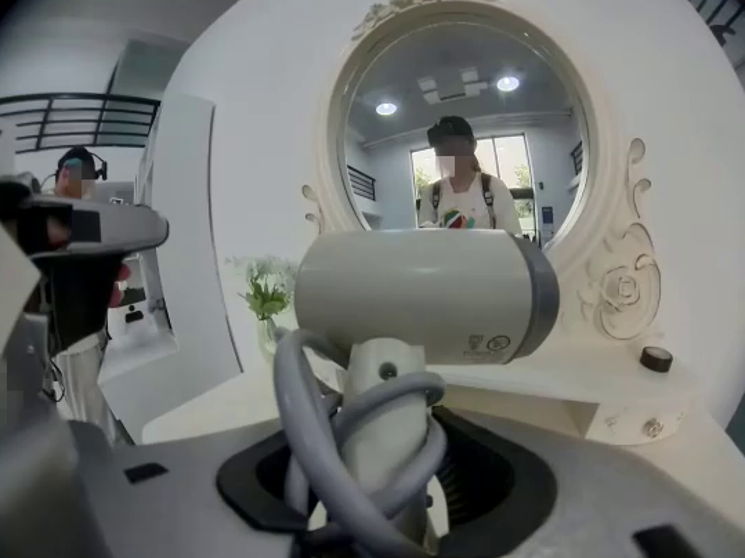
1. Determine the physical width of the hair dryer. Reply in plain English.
Somewhere near 6.6 cm.
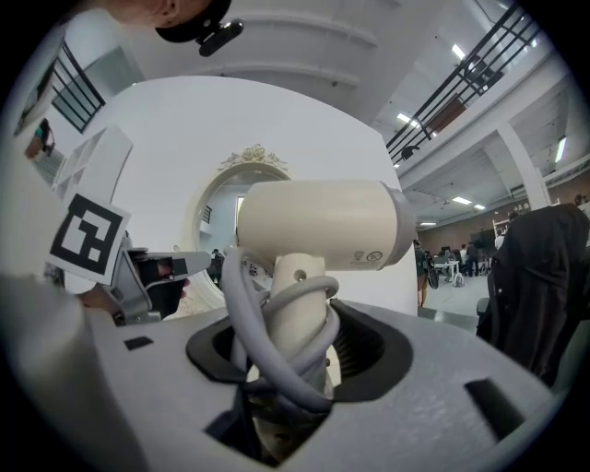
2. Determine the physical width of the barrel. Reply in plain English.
Somewhere near 6.6 cm.
